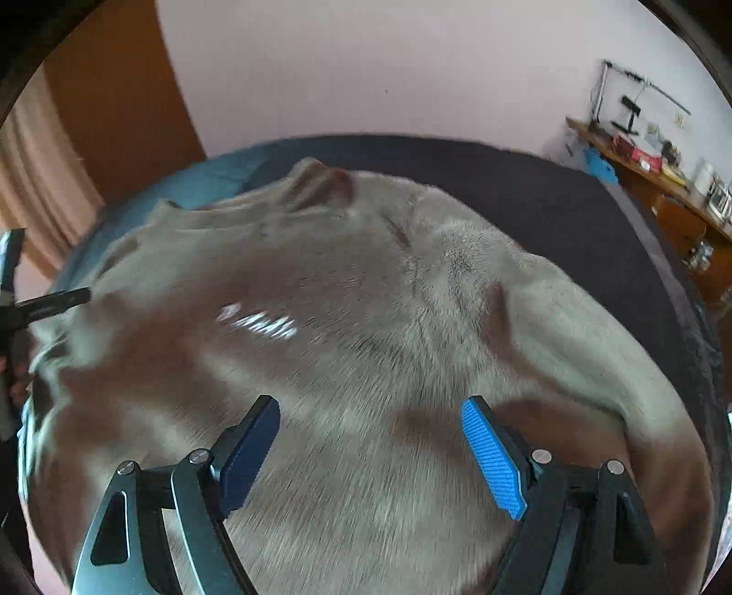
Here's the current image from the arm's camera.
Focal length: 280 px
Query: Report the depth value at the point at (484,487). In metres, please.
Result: 0.11 m.
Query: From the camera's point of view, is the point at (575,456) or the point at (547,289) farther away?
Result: The point at (547,289).
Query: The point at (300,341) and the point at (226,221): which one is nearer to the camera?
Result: The point at (300,341).
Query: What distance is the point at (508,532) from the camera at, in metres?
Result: 0.10 m.
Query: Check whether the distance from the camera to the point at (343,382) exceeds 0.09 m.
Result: Yes.
